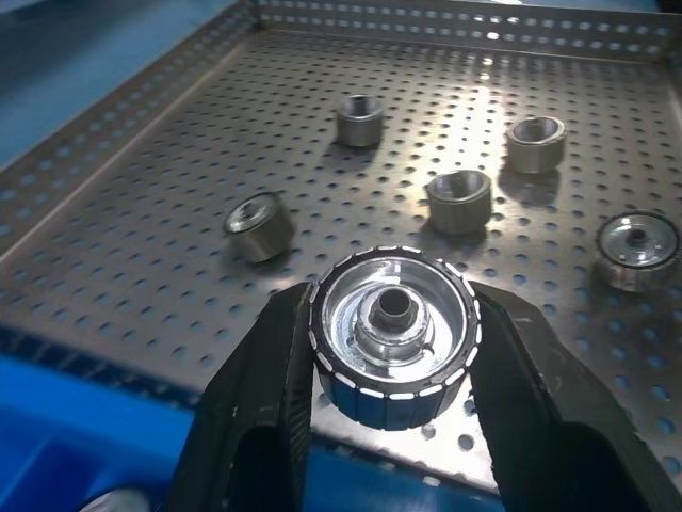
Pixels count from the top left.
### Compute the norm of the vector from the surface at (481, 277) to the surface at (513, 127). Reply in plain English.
The Euclidean distance from the surface at (481, 277) to the surface at (513, 127) measures 4.6 inches.

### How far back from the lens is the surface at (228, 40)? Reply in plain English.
The surface at (228, 40) has a depth from the camera of 17.0 inches.

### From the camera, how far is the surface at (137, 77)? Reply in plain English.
Relative to the camera, the surface at (137, 77) sits at a depth of 13.1 inches.

